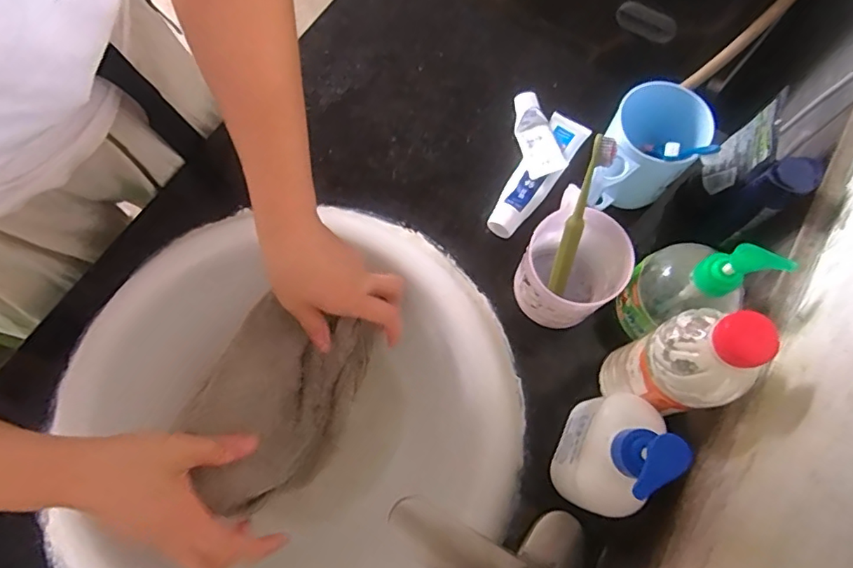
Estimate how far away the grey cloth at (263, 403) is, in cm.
45.8
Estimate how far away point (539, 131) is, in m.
0.549
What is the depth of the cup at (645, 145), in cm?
50.1
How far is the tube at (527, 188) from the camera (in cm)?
54.9
